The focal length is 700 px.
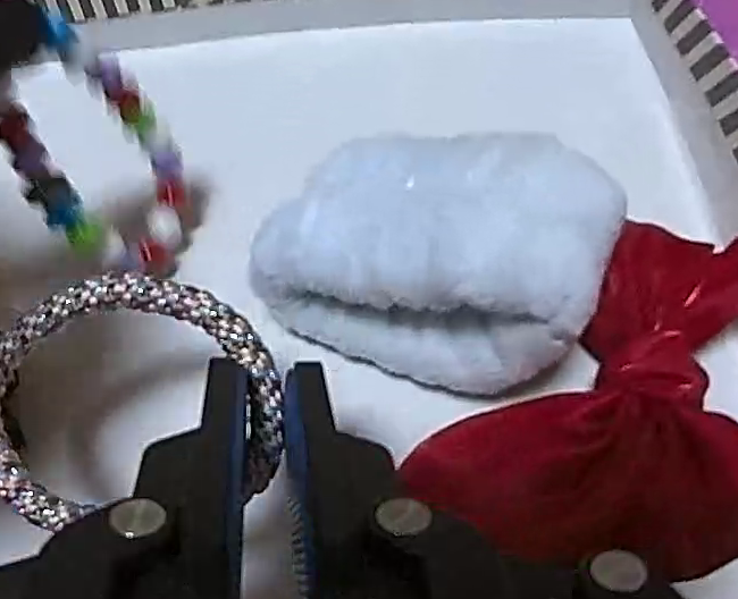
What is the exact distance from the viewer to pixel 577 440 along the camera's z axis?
13.6cm

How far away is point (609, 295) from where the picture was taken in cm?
15.7

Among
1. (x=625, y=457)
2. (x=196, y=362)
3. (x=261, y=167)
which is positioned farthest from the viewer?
(x=261, y=167)

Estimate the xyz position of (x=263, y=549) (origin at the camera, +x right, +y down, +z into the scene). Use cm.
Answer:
(-2.1, 5.6, 14.6)

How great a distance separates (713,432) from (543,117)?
127mm

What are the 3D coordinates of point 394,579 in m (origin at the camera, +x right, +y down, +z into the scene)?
(0.004, 0.034, 0.080)

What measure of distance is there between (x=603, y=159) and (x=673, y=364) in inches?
3.41

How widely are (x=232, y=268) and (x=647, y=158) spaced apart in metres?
0.13

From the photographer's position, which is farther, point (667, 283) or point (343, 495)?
point (667, 283)

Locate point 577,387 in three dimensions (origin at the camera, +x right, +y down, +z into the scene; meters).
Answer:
(0.049, 0.021, 0.159)

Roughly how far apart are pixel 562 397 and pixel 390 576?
0.07 meters

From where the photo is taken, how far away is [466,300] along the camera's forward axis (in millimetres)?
136

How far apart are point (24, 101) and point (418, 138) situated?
0.18 m

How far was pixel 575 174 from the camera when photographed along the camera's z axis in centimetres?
14.0

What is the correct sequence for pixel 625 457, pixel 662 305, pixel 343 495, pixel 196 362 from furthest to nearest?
1. pixel 196 362
2. pixel 662 305
3. pixel 625 457
4. pixel 343 495

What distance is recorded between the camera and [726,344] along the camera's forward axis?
163 millimetres

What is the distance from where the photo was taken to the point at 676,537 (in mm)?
119

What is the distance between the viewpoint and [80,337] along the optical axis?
0.592 feet

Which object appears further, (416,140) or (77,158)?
(77,158)

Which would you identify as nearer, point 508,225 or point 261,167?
point 508,225

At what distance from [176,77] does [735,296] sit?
205mm

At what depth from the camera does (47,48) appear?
13.1cm

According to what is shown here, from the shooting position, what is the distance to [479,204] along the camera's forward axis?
0.14 m
